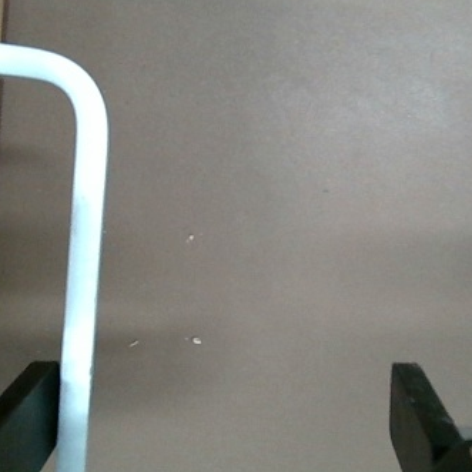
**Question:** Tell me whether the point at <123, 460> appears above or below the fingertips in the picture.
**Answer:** Below.

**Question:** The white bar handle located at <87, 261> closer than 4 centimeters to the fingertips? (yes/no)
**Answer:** No.

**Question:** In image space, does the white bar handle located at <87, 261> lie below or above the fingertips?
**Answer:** Above.

